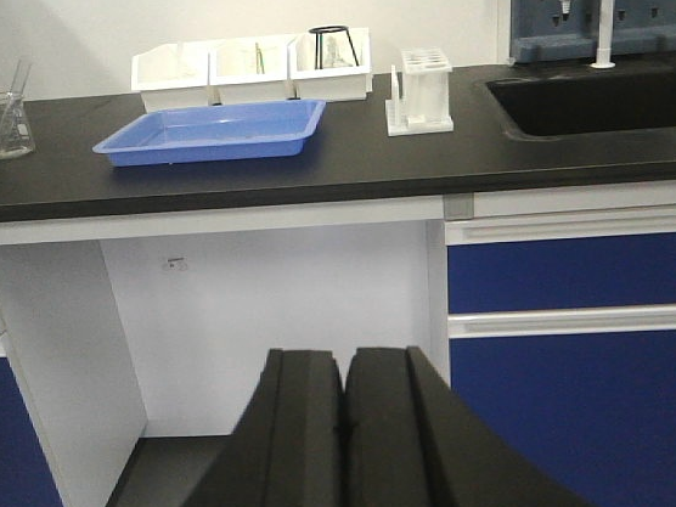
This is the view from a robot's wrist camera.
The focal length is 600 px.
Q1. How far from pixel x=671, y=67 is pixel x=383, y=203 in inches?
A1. approx. 30.2 in

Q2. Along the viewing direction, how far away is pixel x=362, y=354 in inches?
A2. approx. 4.5 in

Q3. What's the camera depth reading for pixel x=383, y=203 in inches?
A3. approx. 29.8 in

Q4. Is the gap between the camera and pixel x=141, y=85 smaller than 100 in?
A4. yes

